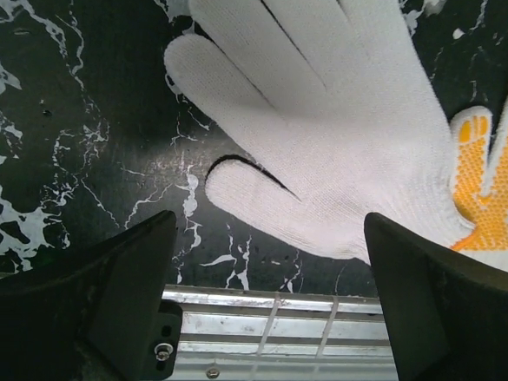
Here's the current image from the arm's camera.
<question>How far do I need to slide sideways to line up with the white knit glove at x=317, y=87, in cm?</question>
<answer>2.5 cm right</answer>
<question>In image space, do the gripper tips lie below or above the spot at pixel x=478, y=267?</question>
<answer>above</answer>
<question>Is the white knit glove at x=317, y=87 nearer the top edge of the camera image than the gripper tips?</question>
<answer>yes</answer>
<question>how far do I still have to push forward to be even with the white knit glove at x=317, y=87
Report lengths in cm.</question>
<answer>7.5 cm</answer>
